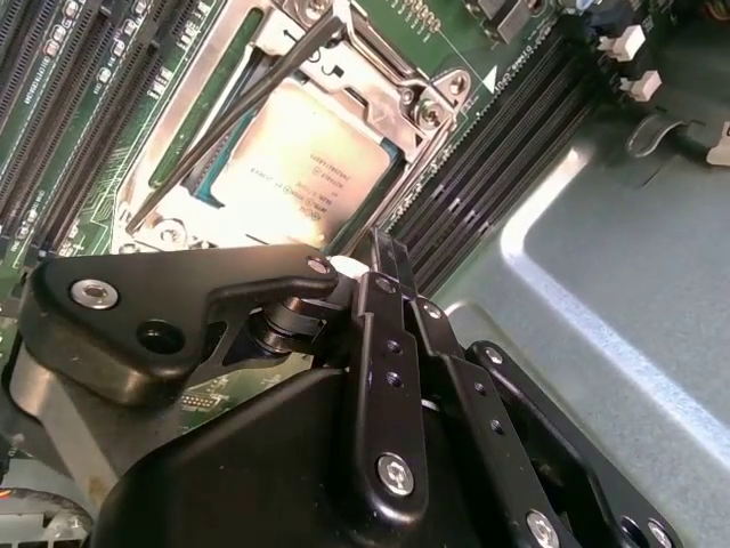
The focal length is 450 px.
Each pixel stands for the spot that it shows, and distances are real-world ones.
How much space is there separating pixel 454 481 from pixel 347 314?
0.05 meters

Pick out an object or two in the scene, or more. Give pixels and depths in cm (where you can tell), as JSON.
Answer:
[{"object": "cpu", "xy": [299, 170], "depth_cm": 12.6}, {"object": "thin wire lever", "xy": [245, 109]}, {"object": "metal-framed socket", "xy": [428, 109], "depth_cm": 13.3}]

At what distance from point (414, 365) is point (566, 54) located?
117 millimetres

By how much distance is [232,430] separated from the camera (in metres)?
0.07

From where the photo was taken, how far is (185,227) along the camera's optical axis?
12.4 centimetres

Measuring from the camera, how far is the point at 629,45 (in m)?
0.13

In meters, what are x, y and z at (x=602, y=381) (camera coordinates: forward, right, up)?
(0.143, 0.076, -0.035)

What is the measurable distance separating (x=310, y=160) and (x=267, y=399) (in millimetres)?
73

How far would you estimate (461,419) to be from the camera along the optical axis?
0.271 feet

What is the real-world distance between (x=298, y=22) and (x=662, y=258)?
0.13 meters

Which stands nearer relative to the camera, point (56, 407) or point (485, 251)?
point (56, 407)

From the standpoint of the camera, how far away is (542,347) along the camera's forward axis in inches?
6.30

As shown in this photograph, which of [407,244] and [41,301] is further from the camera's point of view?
[407,244]

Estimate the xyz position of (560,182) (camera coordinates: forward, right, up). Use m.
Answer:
(0.178, 0.078, 0.036)

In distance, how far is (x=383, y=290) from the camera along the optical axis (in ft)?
0.38

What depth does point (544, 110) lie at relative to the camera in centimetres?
15.4

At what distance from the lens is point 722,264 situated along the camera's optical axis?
134 mm

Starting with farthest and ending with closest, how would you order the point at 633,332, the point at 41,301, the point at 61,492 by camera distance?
the point at 61,492
the point at 633,332
the point at 41,301
